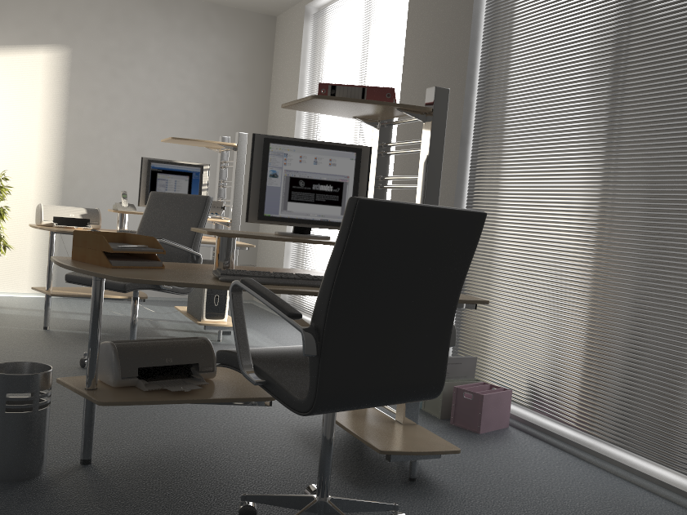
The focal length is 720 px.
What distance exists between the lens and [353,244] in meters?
1.82

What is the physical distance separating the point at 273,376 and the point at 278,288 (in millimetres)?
449

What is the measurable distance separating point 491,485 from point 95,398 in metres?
1.52

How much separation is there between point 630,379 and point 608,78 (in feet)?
4.54

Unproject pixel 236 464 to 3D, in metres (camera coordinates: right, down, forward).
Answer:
(-0.41, 0.80, 2.81)

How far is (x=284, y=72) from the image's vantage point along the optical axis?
7.18 meters

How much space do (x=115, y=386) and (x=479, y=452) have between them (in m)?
1.60

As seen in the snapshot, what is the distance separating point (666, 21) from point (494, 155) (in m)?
1.24

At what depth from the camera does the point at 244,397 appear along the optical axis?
2.75 meters

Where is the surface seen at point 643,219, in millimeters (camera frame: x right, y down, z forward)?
(1303, -167, 3138)

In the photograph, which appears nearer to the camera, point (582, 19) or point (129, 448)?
point (129, 448)

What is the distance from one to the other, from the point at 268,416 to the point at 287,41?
466 cm

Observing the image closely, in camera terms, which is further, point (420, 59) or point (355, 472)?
point (420, 59)

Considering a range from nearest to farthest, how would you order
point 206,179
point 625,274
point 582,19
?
point 625,274 → point 582,19 → point 206,179

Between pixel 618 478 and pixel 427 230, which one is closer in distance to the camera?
pixel 427 230

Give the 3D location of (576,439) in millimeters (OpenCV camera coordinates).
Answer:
(1089, 852, 3382)

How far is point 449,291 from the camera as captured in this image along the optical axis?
2121 millimetres

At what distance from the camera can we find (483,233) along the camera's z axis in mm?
4190

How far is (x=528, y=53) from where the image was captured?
3.91m

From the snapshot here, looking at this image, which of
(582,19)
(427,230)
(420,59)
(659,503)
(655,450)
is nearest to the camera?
(427,230)

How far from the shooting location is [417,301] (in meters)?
2.05

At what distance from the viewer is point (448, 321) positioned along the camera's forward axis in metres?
2.16

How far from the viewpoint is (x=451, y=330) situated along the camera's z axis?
7.13 ft
